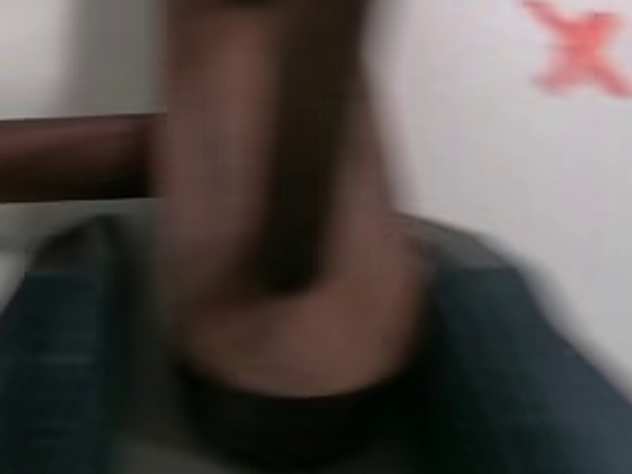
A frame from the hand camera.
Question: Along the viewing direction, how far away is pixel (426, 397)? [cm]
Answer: Roughly 7.8 cm

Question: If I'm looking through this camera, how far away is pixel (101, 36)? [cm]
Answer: Roughly 11.6 cm

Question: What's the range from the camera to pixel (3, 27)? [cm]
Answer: Roughly 11.5 cm

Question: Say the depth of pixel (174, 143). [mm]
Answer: Roughly 82 mm

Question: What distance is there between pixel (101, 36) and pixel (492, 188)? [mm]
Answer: Roughly 55 mm

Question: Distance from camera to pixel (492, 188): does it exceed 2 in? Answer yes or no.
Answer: Yes

